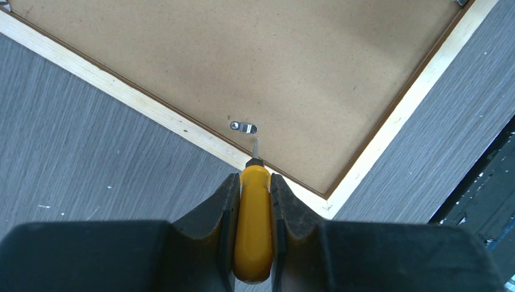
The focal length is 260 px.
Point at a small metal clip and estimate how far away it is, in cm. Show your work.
Pixel: (245, 128)
Edges: (230, 125), (257, 130)
Span in the image = √((257 - 230)² + (130 - 125)²) = 27 px
Actual span ≈ 2.4 cm
Distance = focal length × actual span / span in the image = 260 × 2.4 / 27 = 23.1 cm
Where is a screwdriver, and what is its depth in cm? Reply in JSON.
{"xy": [252, 246], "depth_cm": 9.2}
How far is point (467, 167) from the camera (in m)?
0.241
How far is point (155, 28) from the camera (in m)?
0.200
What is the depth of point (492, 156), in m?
0.240
